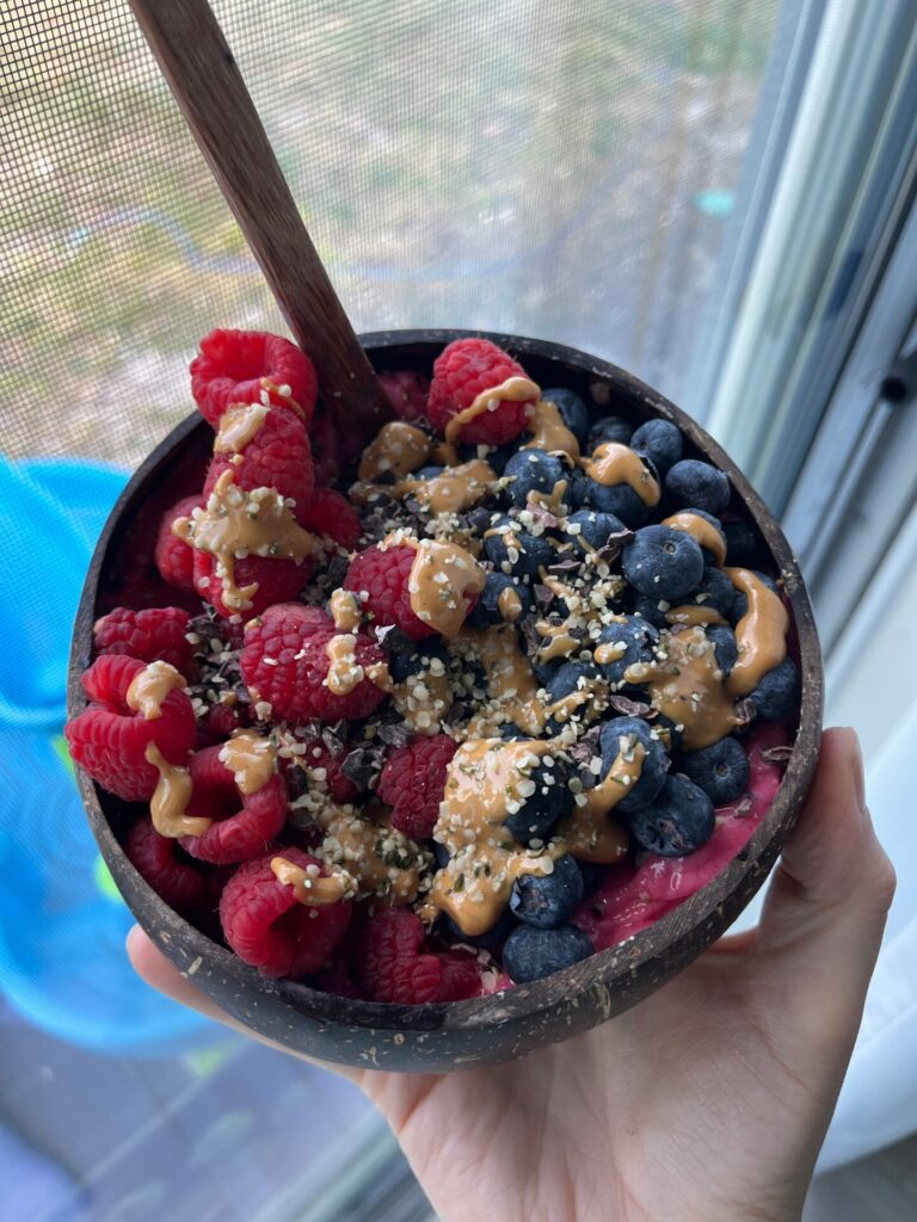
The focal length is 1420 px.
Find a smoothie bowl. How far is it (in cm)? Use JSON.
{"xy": [441, 698], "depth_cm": 26.2}
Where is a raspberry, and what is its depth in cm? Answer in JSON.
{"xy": [125, 730], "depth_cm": 24.3}
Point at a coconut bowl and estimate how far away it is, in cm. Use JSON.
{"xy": [521, 1003], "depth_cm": 23.4}
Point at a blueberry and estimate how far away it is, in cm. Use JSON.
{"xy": [650, 760], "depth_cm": 24.7}
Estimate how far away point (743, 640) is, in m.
0.269
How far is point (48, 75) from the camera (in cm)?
25.9
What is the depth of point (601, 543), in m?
0.269
